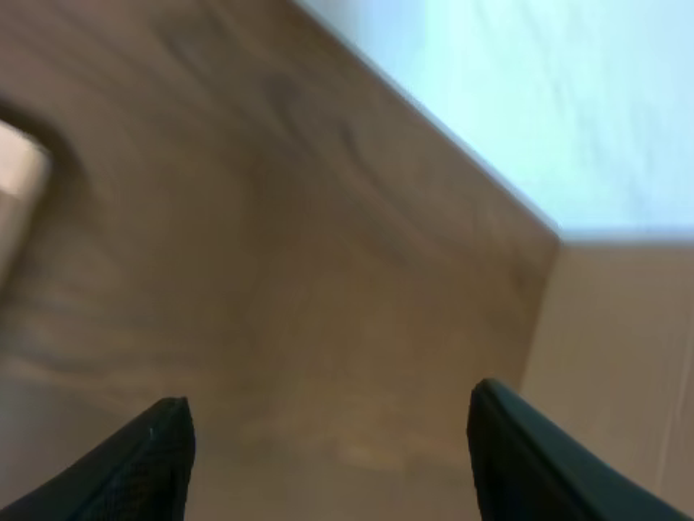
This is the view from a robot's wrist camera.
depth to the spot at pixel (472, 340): 555 millimetres
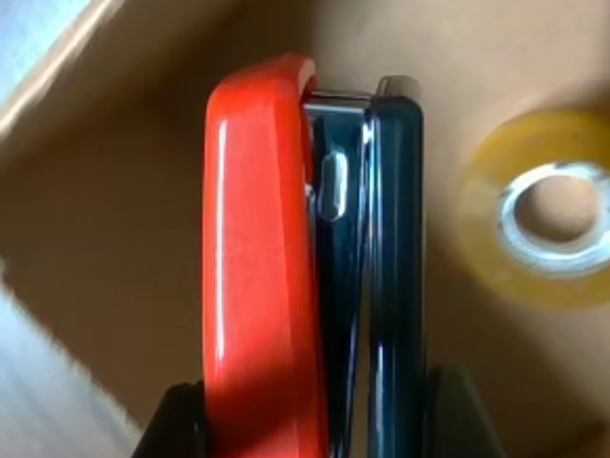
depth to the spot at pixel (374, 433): 75 millimetres
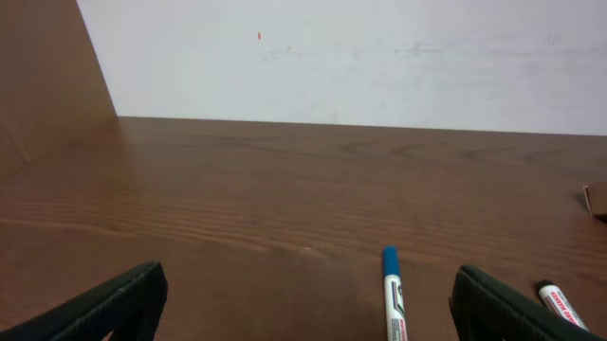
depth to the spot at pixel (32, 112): 533 millimetres
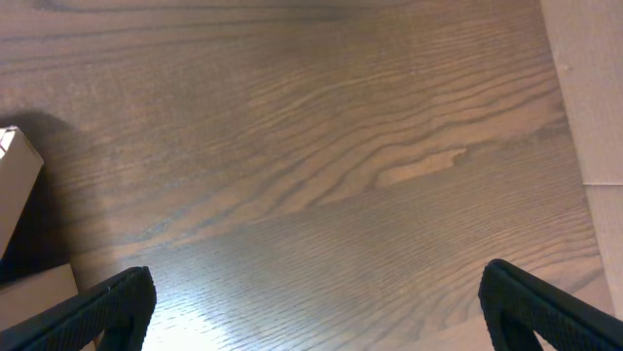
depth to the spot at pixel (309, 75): 341 millimetres
